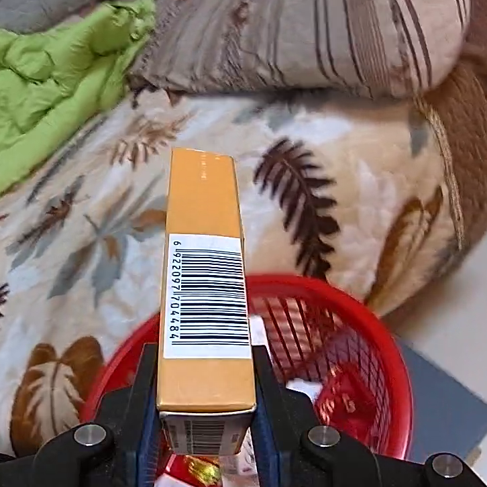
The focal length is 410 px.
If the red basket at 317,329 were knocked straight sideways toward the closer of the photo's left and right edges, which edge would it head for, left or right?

right

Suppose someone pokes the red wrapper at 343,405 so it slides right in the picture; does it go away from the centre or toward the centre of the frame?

away from the centre

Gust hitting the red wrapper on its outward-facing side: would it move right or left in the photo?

left

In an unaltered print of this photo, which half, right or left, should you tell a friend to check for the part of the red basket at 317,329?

right

